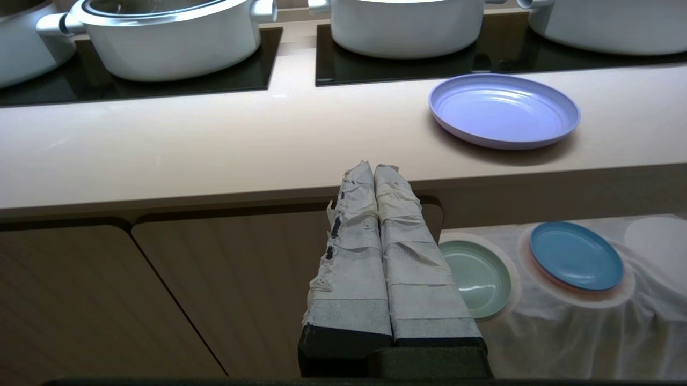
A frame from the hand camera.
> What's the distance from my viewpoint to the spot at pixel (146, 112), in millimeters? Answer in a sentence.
Looking through the camera, the spot at pixel (146, 112) is about 569 millimeters away.
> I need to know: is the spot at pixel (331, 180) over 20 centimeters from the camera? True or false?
true
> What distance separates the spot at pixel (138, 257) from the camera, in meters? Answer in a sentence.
The spot at pixel (138, 257) has a depth from the camera of 0.465 meters.
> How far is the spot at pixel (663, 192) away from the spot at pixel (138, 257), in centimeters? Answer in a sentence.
The spot at pixel (138, 257) lies at a distance from the spot at pixel (663, 192) of about 68.4 centimeters.
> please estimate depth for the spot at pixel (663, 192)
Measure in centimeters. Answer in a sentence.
Relative to the camera, the spot at pixel (663, 192) sits at a depth of 43.8 centimeters.
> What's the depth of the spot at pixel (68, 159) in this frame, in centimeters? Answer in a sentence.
The depth of the spot at pixel (68, 159) is 48.2 centimeters.
